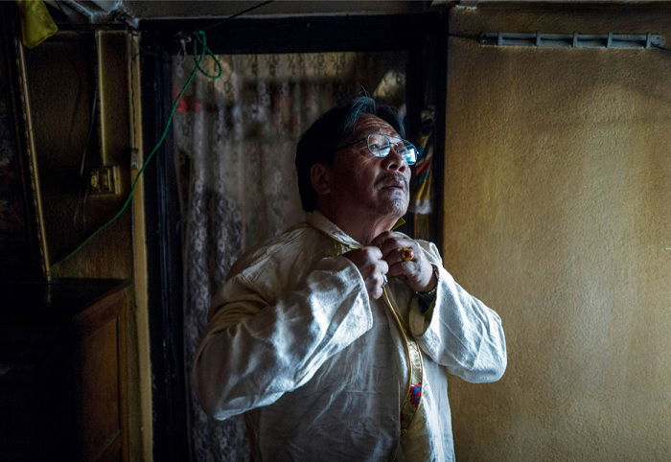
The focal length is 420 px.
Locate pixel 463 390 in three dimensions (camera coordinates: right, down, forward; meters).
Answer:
(0.52, 0.65, 1.69)

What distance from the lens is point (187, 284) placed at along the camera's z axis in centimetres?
190

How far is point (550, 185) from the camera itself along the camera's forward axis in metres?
1.64

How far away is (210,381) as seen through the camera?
83 centimetres

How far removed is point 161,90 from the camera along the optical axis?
1748 mm

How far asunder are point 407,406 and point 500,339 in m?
0.33

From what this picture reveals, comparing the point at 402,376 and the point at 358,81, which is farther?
the point at 358,81

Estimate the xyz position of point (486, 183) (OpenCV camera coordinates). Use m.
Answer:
(0.60, -0.19, 1.64)

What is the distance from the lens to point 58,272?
69.8 inches

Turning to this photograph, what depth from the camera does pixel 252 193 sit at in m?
1.91

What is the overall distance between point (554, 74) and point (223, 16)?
1348 mm

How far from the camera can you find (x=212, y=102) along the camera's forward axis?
6.15 ft

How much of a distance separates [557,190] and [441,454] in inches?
44.1

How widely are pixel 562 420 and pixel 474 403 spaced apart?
36cm

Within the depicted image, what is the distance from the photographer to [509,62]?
1620 mm

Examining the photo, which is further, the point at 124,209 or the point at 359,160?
the point at 124,209

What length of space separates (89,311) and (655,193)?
2.18m

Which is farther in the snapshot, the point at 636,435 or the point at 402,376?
the point at 636,435

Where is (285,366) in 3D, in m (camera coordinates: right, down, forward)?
(-0.10, 0.27, 0.81)

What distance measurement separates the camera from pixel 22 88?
5.17ft

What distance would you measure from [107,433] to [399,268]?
140 centimetres
